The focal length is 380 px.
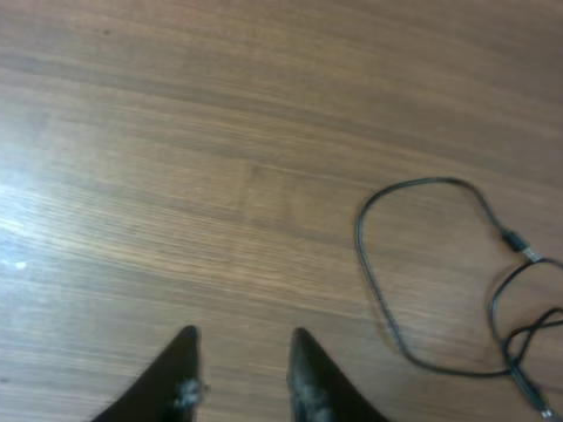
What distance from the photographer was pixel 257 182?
305 mm

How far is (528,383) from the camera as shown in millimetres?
313

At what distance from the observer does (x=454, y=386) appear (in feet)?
0.980

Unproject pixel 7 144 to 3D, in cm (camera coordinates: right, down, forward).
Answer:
(-20.5, -5.0, 26.6)

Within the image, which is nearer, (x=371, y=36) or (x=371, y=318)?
(x=371, y=318)

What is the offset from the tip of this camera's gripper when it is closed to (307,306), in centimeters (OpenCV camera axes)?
(2.8, 3.8, 19.3)

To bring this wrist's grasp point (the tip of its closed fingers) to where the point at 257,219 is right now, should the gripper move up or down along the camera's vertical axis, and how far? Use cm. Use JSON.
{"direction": "up", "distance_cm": 2.7}

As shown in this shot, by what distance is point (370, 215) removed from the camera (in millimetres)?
321

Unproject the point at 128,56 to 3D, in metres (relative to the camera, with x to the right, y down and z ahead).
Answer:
(-0.129, -0.130, 0.309)

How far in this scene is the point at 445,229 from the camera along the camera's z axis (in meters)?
0.334

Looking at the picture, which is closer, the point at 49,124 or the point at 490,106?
the point at 49,124

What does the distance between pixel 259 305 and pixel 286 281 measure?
27 mm

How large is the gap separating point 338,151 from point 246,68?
108 mm

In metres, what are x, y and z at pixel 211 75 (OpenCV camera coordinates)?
(-0.060, -0.116, 0.322)

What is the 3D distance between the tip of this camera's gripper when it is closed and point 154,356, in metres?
0.189

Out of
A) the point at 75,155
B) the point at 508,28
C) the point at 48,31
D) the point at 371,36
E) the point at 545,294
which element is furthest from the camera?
the point at 508,28

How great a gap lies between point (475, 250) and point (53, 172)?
1.134 ft

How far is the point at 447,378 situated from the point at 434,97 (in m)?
0.245

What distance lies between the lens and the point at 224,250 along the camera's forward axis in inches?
11.20

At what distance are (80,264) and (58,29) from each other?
19.9cm

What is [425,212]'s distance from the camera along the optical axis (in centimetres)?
33.4

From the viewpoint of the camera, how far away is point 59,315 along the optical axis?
0.805 feet

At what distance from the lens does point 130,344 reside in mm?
252

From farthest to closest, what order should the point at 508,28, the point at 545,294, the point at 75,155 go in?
1. the point at 508,28
2. the point at 545,294
3. the point at 75,155

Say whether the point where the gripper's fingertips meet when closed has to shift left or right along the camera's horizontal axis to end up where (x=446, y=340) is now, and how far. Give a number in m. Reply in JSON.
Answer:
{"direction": "right", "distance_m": 0.137}

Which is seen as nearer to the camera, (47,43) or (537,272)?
(47,43)

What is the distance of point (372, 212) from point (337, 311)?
0.087m
